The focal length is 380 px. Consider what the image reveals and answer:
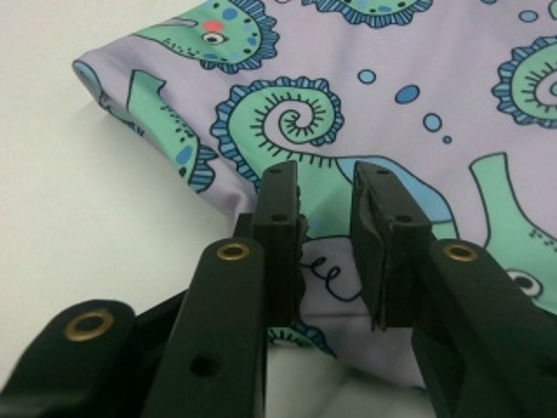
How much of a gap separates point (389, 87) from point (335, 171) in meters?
0.04

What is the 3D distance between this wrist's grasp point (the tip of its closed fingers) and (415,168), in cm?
2.9

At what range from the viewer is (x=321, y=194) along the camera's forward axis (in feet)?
0.33

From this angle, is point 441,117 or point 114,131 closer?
point 441,117

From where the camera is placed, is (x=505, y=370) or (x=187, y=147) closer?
(x=505, y=370)

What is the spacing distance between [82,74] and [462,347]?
0.13m

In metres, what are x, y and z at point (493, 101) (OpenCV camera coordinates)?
(0.068, -0.034, 0.116)

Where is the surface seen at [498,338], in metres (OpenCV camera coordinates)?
(0.031, 0.019, 0.052)

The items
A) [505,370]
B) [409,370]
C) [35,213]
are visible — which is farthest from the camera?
[35,213]

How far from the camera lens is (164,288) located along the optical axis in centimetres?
11.3

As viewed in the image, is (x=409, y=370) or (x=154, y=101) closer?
(x=409, y=370)

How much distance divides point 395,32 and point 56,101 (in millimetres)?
136

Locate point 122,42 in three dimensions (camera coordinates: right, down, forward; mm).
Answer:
(-52, -56, 130)

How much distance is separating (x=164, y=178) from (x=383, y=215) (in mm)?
81

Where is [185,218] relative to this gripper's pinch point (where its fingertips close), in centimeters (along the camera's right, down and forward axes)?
(-4.6, 0.1, 1.2)

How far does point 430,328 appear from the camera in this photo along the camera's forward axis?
0.07 meters

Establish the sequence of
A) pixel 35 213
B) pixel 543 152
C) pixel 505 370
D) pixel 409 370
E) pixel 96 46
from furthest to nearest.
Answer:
pixel 96 46
pixel 35 213
pixel 543 152
pixel 409 370
pixel 505 370

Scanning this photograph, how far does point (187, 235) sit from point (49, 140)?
0.07 metres

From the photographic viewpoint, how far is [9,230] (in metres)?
0.13

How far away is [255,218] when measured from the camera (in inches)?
3.07

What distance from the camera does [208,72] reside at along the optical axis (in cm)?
13.0

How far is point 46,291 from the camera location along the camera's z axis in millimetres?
118

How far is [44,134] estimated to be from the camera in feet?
0.49

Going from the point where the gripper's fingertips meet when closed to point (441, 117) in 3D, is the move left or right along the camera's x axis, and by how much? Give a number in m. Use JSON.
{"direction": "right", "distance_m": 0.035}

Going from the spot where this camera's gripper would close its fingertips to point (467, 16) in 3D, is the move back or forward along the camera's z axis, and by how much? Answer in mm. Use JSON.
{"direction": "forward", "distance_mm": 21}

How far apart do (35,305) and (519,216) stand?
5.61 inches

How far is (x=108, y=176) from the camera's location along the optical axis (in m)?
0.14
